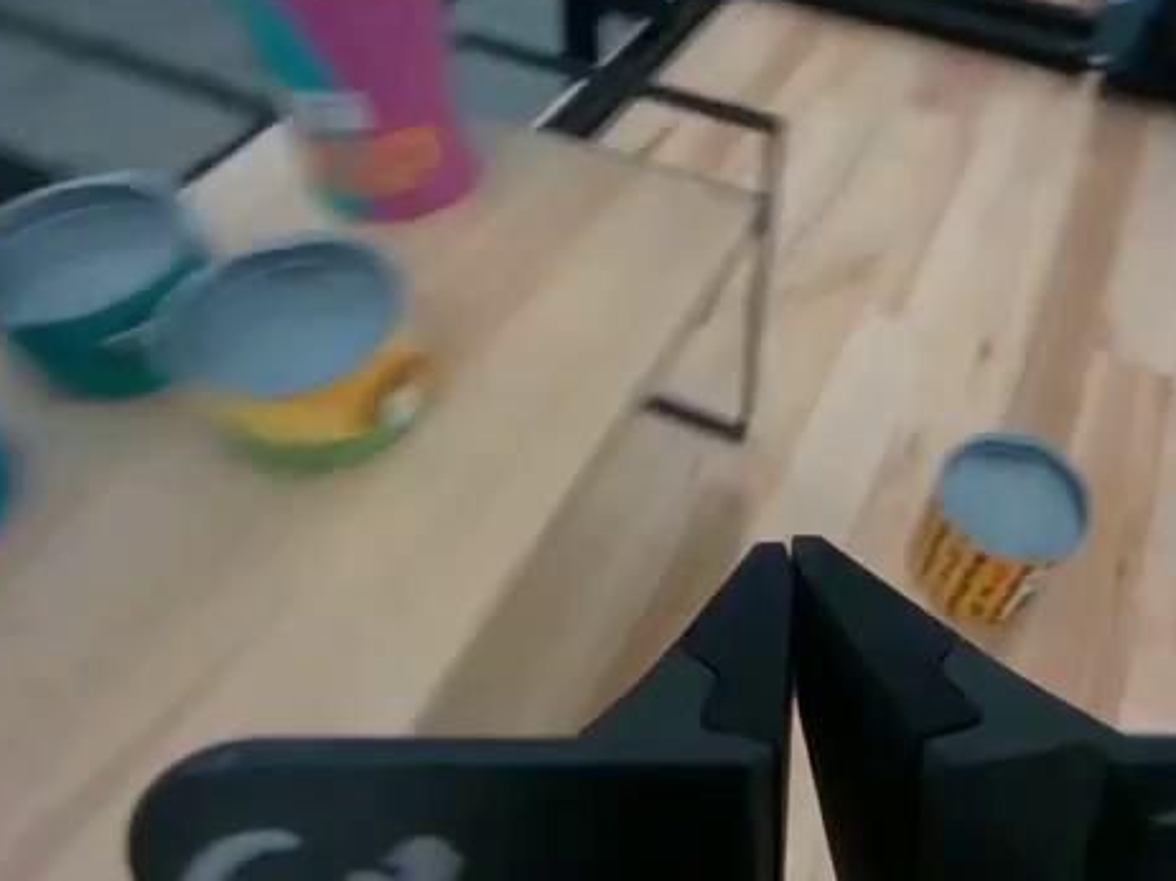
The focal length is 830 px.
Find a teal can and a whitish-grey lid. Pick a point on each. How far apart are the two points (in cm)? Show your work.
Teal can: pixel (80, 253), depth ≈ 24.0 cm
Whitish-grey lid: pixel (1014, 497), depth ≈ 34.5 cm
Offset in the image plane ≈ 32.3 cm
Depth offset = 34.5 − 24.0 = 10.5 cm
Total distance = √(offset in the image plane² + depth offset²) = √(32.3² + 10.5²) = 34.0 cm
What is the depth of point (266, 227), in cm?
28.9
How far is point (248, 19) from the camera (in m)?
0.239
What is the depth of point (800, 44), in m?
0.665
